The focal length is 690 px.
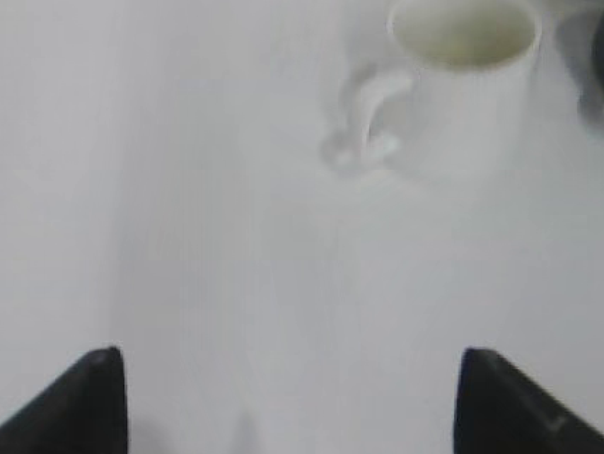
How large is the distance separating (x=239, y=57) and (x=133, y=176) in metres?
0.129

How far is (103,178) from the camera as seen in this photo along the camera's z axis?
0.426 meters

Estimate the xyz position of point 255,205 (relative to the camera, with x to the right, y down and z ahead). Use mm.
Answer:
(-28, -13, 410)

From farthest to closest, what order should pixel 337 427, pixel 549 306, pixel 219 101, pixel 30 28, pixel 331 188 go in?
pixel 30 28 → pixel 219 101 → pixel 331 188 → pixel 549 306 → pixel 337 427

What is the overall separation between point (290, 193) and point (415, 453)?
0.545 feet

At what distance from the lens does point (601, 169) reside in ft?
1.387

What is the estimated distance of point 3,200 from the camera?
0.417 m

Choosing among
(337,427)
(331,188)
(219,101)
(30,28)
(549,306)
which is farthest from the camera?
(30,28)

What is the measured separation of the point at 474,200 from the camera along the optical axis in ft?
1.344

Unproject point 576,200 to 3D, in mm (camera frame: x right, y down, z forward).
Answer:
(157, -16, 408)

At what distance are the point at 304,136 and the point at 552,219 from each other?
0.156 meters

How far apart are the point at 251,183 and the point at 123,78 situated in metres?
0.139

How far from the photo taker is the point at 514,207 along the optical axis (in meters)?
0.405

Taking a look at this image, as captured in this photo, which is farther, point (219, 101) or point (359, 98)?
point (219, 101)

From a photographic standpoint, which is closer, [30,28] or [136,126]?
[136,126]

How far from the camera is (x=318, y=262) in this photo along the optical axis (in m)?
0.384

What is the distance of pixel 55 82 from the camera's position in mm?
485

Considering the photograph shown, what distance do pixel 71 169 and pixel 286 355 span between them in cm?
18.9

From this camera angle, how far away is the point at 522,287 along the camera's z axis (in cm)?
37.1

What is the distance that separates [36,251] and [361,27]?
0.929 feet

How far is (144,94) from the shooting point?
1.558 ft

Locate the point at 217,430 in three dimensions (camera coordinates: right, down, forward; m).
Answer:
(-0.040, 0.095, 0.326)

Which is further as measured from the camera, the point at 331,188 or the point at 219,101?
the point at 219,101
